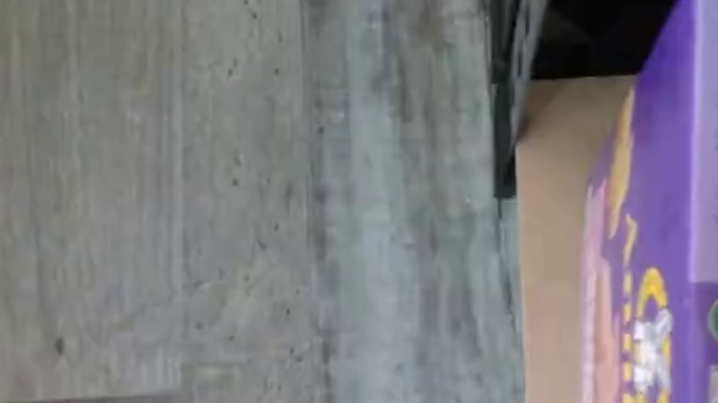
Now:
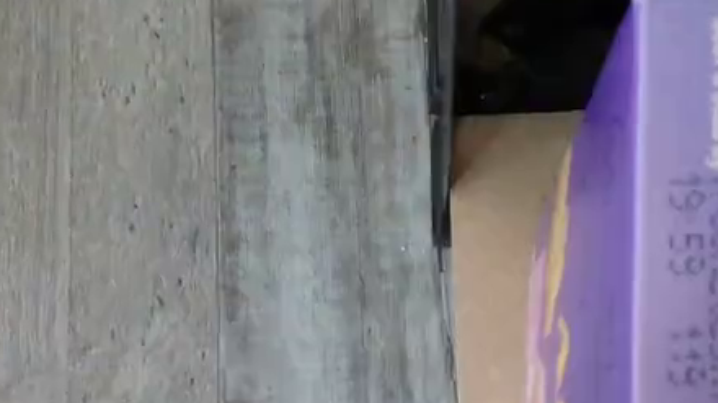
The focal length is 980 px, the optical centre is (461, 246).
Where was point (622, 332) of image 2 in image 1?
[684, 193]
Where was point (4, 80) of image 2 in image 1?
[124, 54]
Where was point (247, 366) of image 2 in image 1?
[335, 299]
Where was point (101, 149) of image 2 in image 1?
[209, 114]
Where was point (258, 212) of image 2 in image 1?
[343, 168]
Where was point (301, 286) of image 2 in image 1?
[380, 232]
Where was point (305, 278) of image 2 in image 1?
[384, 225]
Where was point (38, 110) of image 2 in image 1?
[154, 80]
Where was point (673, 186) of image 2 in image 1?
out of view
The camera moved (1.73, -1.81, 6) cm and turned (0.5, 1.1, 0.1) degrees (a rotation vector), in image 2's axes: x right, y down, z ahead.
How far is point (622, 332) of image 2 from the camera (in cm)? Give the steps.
In image 1: (684, 193)
Lens distortion: small
With the camera's turn undone = (684, 193) rotated by (-0.5, -1.1, -0.1) degrees = (664, 201)
Disparity in y = 201 - 332 = -131 px
Pixels from centre = 201 - 246 = -45 px
Depth = (focal length * move down - pixels from centre * move ahead) / disparity = (980 * (-1.81) - (-45) * 6) / (-131) = (-1773.8 - (-270)) / (-131) = -1503.8 / (-131) = 11.5 cm
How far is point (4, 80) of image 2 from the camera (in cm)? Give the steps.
In image 1: (124, 54)
Lens distortion: small
With the camera's turn undone = (124, 54) rotated by (-0.5, -1.1, -0.1) degrees = (103, 62)
Disparity in x = 103 - 4 = 99 px
Pixels from centre = 103 - 461 = -358 px
Depth = (focal length * move right - pixels from centre * move ahead) / disparity = (980 * 1.73 - (-358) * 6) / 99 = (1695.4 - (-2148)) / 99 = 3843.4 / 99 = 38.8 cm
